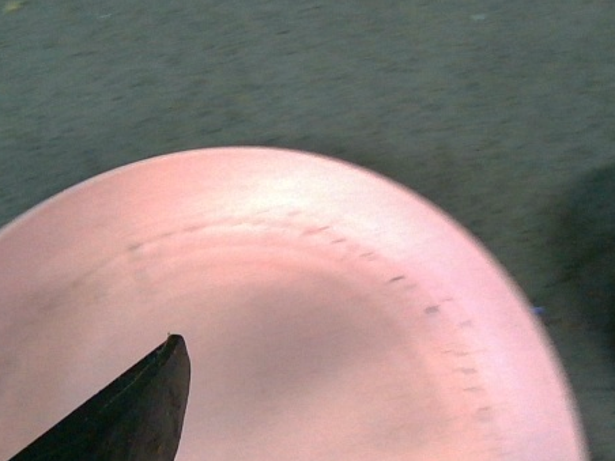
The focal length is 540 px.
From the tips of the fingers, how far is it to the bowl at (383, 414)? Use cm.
10.4 cm.
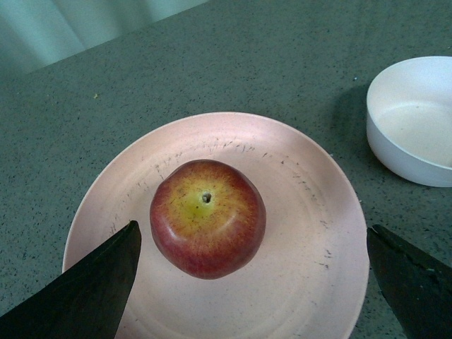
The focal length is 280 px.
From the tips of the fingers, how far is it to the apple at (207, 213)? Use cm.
6.4 cm.
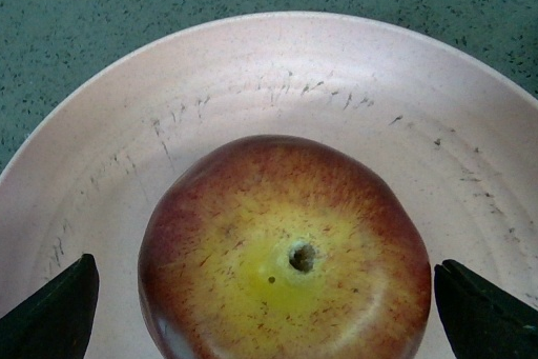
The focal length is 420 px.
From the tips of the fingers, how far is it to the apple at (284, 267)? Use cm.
1.6 cm.
